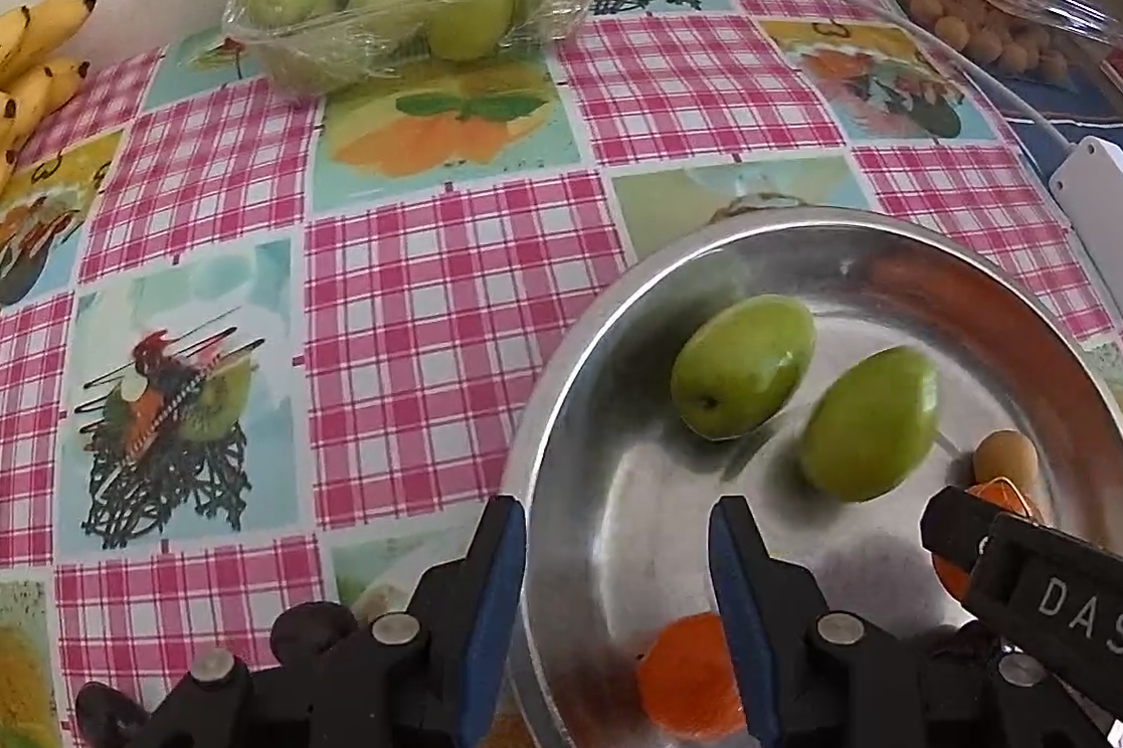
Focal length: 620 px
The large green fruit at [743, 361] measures 1.4in across.
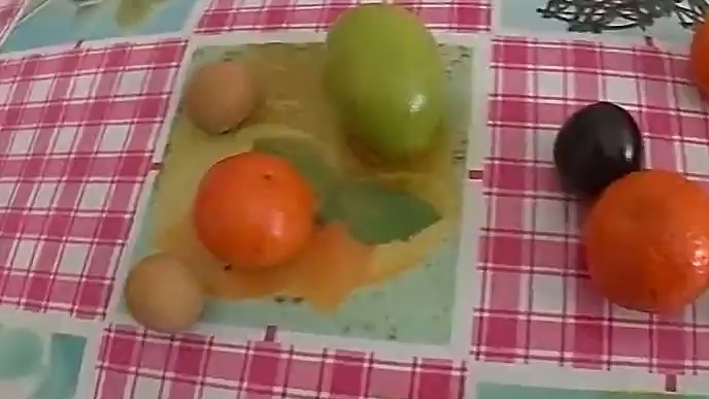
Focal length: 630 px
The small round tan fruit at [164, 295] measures 1.0in across.
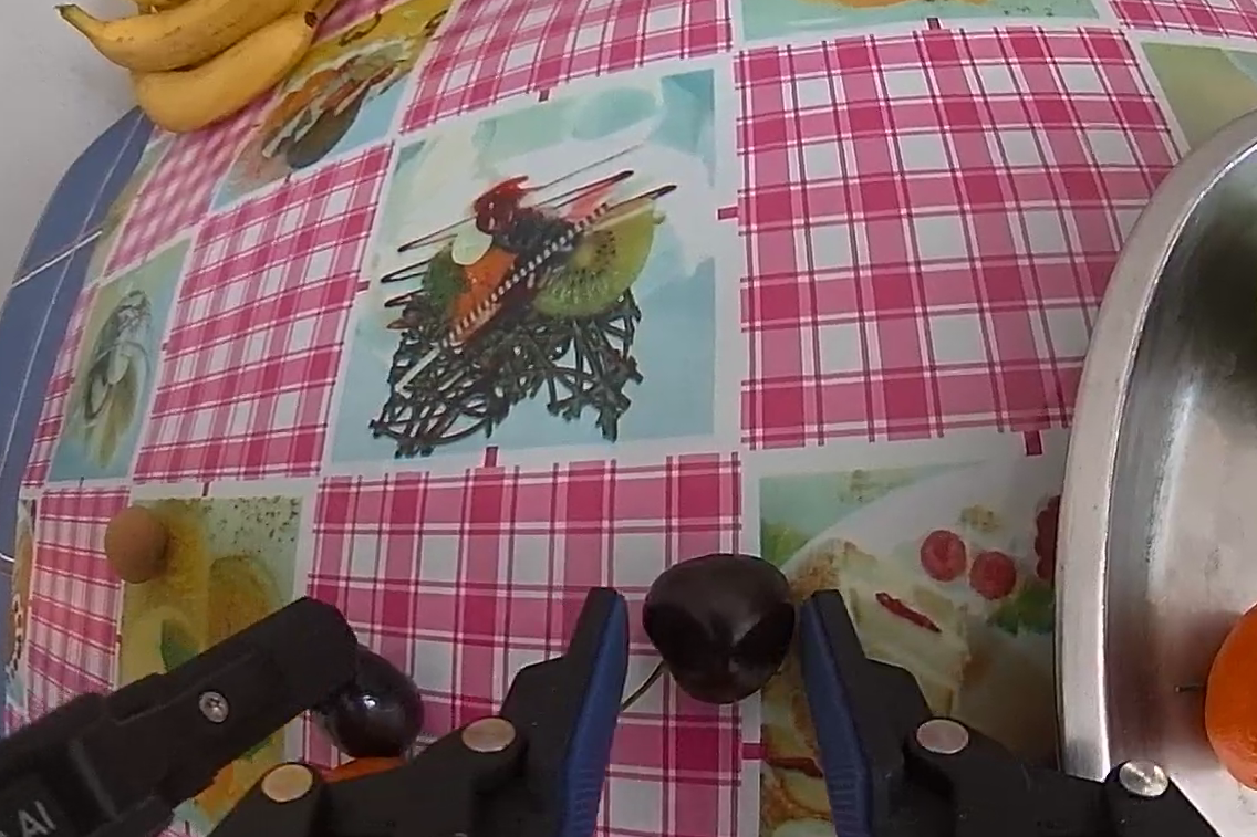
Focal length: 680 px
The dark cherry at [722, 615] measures 1.0in across.
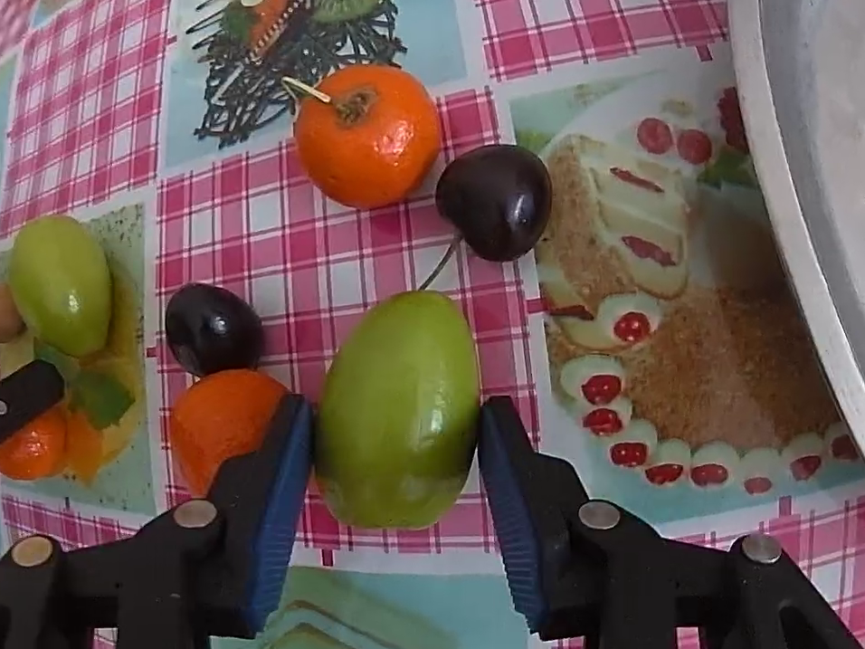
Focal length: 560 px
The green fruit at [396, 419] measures 1.3in across.
